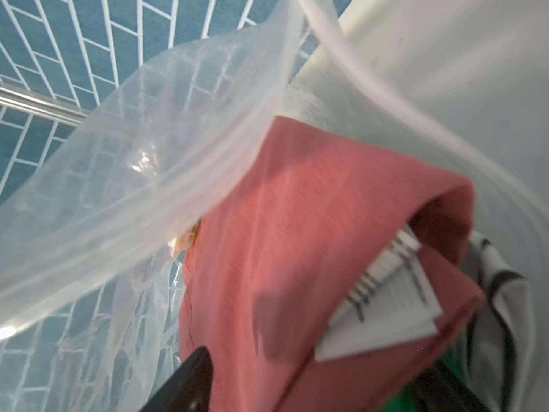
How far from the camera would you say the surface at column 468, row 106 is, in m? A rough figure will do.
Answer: 0.13
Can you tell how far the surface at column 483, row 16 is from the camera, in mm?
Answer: 131
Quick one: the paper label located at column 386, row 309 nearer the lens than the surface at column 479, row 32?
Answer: Yes.
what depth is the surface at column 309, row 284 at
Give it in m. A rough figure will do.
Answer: 0.08
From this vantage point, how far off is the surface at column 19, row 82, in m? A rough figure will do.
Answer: 0.59
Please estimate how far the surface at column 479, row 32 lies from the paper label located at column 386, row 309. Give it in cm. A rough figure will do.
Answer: 16
